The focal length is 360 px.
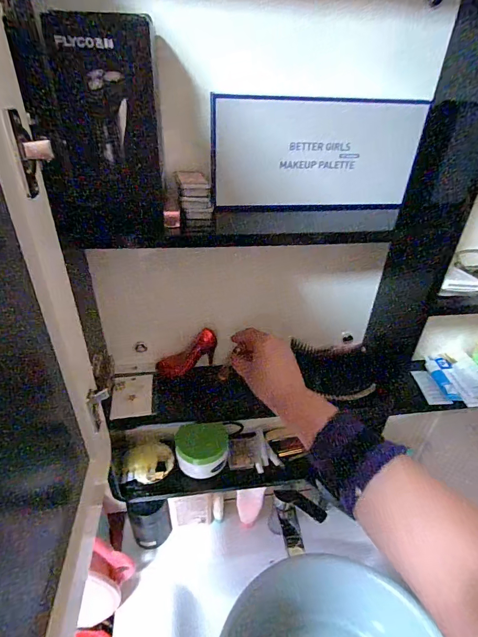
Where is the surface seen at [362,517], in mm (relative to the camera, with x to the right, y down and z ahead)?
(113, 181, 325)

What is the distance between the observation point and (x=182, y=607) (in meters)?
0.75

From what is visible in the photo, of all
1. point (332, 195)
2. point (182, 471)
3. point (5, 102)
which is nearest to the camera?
point (5, 102)

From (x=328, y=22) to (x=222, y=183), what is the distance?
258 mm

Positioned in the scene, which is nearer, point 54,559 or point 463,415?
point 54,559

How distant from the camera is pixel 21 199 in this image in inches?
10.81

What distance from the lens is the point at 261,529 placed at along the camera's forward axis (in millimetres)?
841

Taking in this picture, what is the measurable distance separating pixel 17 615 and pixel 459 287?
561 mm

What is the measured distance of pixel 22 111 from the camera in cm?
27.0

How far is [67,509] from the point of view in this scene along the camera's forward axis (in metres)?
0.38

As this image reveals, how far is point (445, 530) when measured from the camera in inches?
11.10

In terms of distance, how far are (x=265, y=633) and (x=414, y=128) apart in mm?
858

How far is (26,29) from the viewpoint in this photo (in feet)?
0.89

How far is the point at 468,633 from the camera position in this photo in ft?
0.83

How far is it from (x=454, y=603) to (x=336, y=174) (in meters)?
0.41

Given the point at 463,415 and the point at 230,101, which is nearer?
the point at 230,101

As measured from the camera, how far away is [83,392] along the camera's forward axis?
1.321 ft

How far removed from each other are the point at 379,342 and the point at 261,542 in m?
0.60

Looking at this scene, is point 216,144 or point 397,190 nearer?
point 216,144

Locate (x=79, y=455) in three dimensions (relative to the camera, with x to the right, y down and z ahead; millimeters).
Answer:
(-186, 160, 416)

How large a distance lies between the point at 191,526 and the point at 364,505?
0.62 m

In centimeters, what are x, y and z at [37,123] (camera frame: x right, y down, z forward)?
(-17.1, -16.6, 30.3)

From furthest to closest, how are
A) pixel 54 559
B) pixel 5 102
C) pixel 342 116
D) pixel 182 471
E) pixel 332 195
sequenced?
1. pixel 182 471
2. pixel 332 195
3. pixel 342 116
4. pixel 54 559
5. pixel 5 102
